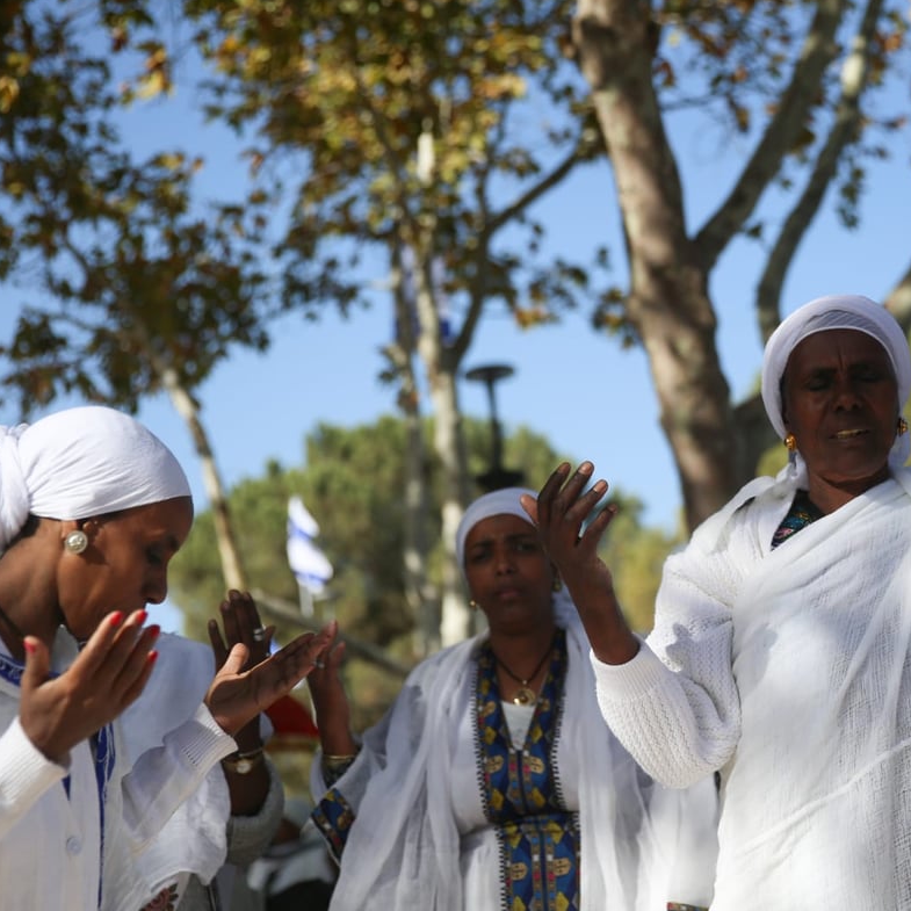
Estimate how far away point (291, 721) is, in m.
8.508
